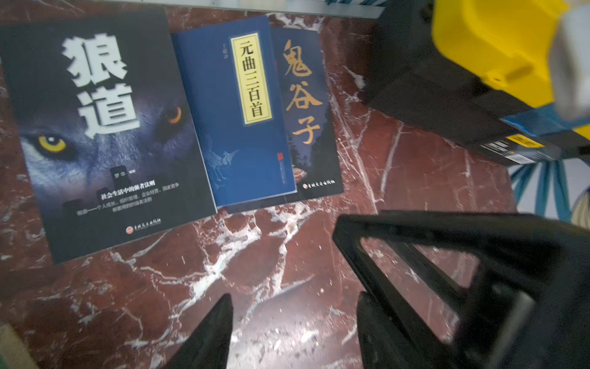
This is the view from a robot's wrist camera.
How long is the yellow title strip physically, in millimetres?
Roughly 92 millimeters.
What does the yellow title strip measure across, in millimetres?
30 millimeters wide.
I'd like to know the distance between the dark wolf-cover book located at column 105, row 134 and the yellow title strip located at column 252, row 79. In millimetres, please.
Around 152 millimeters.
